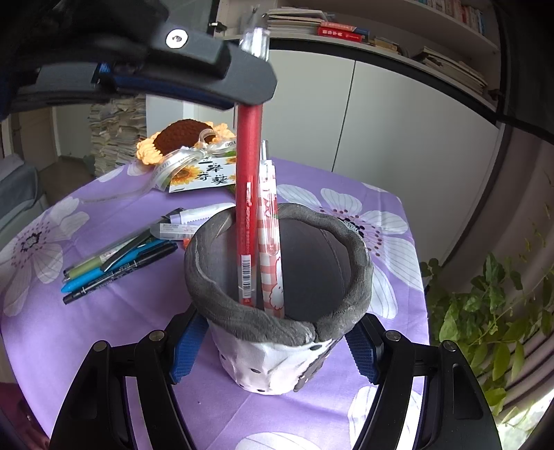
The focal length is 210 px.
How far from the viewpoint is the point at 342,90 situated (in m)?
0.479

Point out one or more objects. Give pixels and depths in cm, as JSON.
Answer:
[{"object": "red pen", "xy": [248, 193], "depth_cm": 8.1}, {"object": "purple flowered tablecloth", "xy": [103, 328], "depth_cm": 11.9}, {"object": "pink checked pen", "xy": [270, 238], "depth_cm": 8.8}, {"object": "pen holder", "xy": [265, 327], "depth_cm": 5.9}]

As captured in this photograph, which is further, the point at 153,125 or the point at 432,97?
the point at 153,125

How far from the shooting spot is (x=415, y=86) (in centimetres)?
38.5

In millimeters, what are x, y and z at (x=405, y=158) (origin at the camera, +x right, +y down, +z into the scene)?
(390, -235, 520)

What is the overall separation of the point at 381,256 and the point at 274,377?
0.207 metres

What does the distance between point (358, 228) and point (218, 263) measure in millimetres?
231

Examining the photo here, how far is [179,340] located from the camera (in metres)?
0.072

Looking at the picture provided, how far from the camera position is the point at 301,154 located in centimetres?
63.8

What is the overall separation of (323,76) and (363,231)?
491 mm

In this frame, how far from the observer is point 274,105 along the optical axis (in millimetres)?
572

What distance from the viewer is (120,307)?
13.9cm

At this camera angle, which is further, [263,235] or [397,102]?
[397,102]

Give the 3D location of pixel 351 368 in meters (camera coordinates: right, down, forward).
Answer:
(0.056, 0.096, 0.128)

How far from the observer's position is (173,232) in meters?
0.199

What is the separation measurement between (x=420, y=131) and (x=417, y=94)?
0.112 metres

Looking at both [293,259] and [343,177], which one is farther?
[343,177]

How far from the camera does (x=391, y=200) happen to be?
14.73 inches
